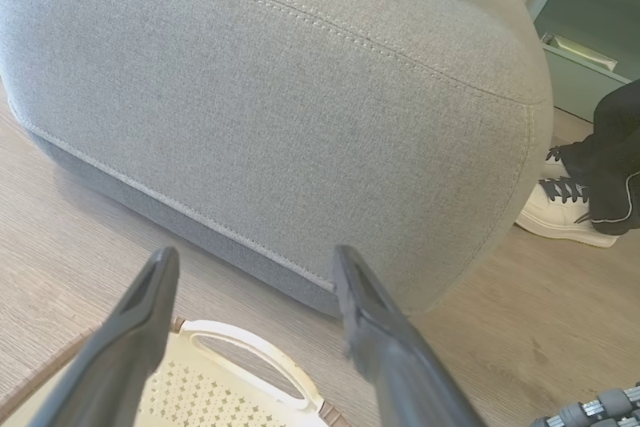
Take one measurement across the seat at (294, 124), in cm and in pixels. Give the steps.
True span ≈ 53.9 cm
Edges: (22, 124), (552, 124)
Span in pixels = 552 − 22 = 530 px
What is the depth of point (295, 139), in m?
0.322
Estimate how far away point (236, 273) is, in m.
0.522
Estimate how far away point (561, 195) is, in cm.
75.3
